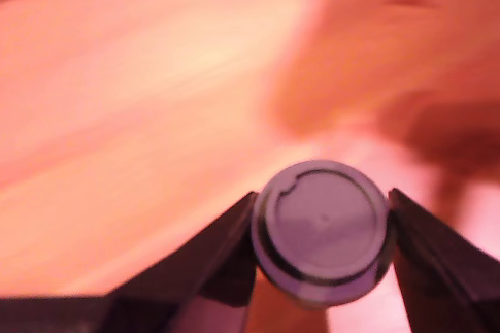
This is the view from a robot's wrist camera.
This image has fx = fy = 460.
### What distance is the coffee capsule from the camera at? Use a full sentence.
The coffee capsule appears at a camera distance of 10.8 centimetres.

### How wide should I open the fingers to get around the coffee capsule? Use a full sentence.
Side to side, the width of the coffee capsule is about 3.2 centimetres.

